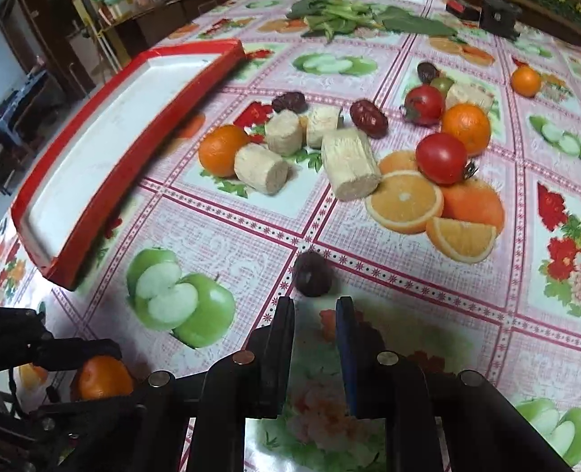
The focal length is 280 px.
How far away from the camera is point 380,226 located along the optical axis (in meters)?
0.148

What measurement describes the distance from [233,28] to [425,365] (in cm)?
48.9

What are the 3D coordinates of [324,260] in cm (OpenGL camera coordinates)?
(1.6, -1.2, -13.5)

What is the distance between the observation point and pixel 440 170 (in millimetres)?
138

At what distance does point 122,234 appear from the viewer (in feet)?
0.599

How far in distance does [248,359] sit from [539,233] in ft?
0.590

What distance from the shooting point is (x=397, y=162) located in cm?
16.5

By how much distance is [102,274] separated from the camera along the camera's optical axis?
0.557 ft

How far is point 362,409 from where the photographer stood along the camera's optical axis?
0.204 ft

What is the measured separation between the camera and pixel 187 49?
281 millimetres

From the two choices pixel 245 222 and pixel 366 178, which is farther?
pixel 245 222

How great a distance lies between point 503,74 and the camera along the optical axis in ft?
0.653

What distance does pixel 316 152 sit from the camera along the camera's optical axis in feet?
0.595

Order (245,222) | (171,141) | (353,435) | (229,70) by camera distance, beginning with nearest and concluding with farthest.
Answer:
(353,435), (245,222), (171,141), (229,70)

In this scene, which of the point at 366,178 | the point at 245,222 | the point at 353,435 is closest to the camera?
the point at 353,435

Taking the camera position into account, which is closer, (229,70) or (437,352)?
(437,352)

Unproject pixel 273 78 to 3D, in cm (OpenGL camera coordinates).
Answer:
(-1.9, 15.3, -23.7)

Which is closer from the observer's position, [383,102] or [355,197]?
[355,197]

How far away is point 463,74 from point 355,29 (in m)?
0.152

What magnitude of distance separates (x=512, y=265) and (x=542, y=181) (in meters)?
0.082

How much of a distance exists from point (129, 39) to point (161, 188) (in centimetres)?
205.4

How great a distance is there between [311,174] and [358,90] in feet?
0.326

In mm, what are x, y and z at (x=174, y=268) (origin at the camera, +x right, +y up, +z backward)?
(-72, -20, -160)
